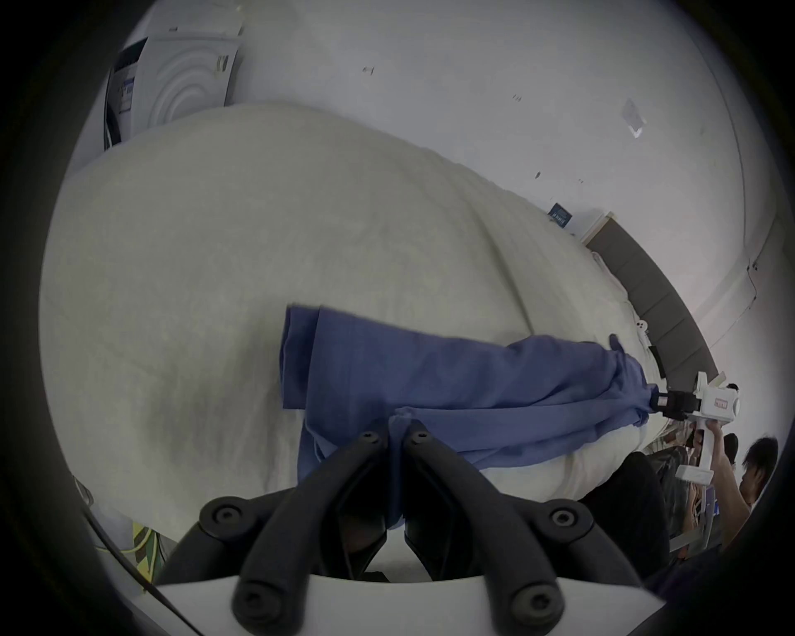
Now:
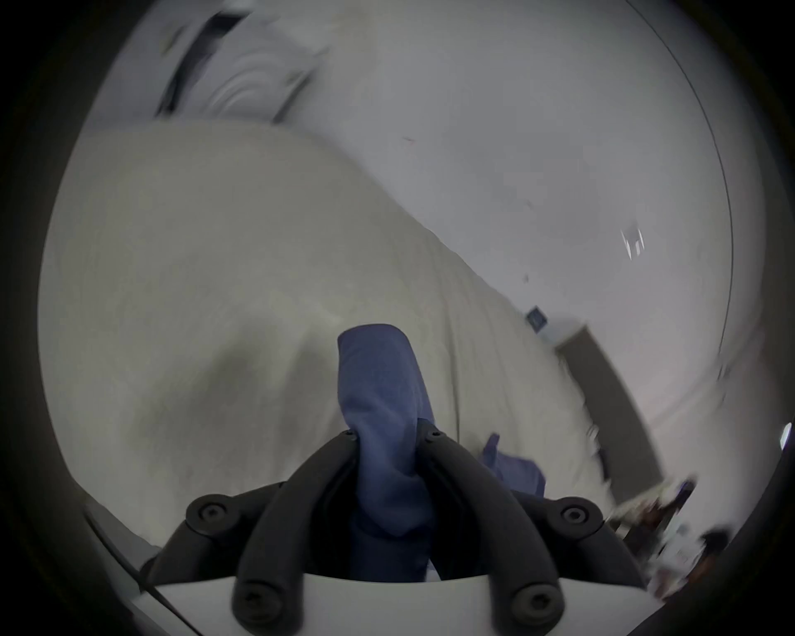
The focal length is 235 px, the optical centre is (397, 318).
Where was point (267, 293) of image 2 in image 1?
[265, 218]
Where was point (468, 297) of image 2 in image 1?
[486, 197]
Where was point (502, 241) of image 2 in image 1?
[503, 142]
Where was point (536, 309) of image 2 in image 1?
[557, 206]
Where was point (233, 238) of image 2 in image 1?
[215, 186]
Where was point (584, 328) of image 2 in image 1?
[609, 218]
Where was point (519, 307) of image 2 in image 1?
[539, 206]
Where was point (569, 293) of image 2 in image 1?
[586, 184]
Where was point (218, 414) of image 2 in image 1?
[230, 359]
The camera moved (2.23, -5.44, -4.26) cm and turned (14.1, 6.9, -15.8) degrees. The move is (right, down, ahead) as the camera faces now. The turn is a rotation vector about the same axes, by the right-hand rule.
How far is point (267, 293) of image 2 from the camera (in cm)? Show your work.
Same point in image 1: (265, 218)
Lens distortion: too large to triangulate
Depth: about 23.9 cm
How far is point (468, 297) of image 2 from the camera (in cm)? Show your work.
Same point in image 1: (486, 197)
Lens distortion: too large to triangulate
Depth: about 73.0 cm
